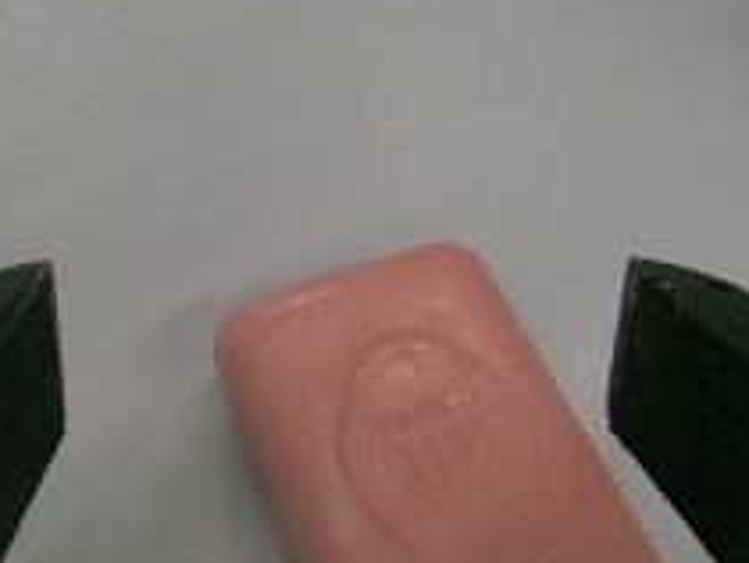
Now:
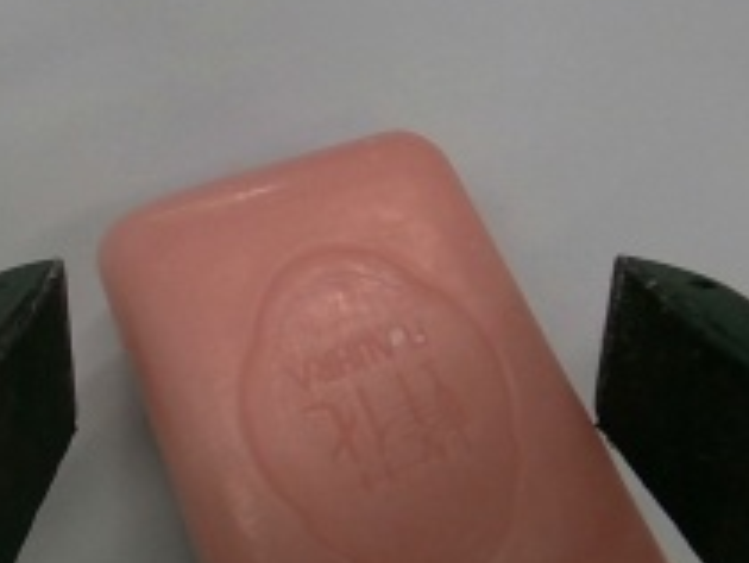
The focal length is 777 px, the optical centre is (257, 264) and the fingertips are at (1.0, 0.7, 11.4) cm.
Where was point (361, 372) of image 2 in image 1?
[427, 425]
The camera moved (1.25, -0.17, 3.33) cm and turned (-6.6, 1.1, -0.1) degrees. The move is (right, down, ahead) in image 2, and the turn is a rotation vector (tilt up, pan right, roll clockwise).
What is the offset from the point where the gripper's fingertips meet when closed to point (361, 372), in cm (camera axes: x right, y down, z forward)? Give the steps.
Same point in image 1: (427, 425)
Lens distortion: small
With the camera's turn undone = (427, 425) rotated by (6.6, -1.1, 0.1) degrees = (408, 333)
Parallax in x = 408 - 361 = 47 px
Pixels from centre = 408 - 257 = 151 px
Depth = (focal length * move right - pixels from centre * move ahead) / parallax = (777 * 1.25 - 151 * 3.33) / 47 = (971.25 - 502.83) / 47 = 468.42 / 47 = 10.0 cm
Right of the camera = (x - centre x) * depth / focal length = (361 - 257) * 10.0 / 777 = 1.3 cm
Down from the camera = (y - centre y) * depth / focal length = (372 - 264) * 10.0 / 777 = 1.4 cm
From the fingertips = (right, down, depth) - fingertips = (1.3, 1.4, 10.0) - (1.0, 0.7, 11.4) = (0.3, 0.7, -1.4) cm
Between the fingers? yes
